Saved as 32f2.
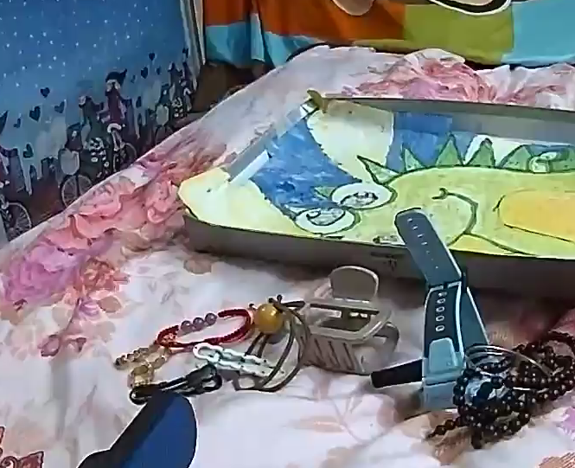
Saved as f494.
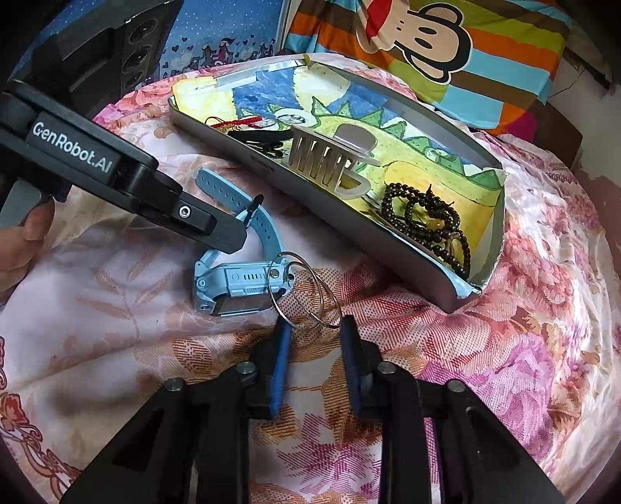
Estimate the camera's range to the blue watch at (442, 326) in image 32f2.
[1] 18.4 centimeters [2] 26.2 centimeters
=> 2
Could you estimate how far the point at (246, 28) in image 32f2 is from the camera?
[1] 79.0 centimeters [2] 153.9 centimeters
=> 2
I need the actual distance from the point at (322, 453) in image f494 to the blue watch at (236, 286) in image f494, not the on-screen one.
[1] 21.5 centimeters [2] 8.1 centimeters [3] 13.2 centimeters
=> 2
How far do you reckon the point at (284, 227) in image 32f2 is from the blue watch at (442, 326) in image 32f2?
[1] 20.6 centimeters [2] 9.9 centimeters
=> 1
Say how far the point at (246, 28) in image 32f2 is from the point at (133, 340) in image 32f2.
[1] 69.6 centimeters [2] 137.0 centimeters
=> 2
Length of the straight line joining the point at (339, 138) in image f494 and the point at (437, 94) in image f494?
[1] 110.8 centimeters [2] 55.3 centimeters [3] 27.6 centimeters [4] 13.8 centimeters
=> 1
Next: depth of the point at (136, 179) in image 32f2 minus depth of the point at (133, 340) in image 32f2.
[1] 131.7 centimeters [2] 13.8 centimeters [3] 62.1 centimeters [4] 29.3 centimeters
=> 4
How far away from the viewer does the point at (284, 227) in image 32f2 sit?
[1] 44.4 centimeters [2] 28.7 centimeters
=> 1
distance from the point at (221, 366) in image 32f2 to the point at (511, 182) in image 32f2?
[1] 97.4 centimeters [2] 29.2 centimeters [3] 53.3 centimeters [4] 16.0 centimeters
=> 2
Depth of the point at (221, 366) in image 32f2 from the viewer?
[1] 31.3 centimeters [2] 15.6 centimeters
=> 1
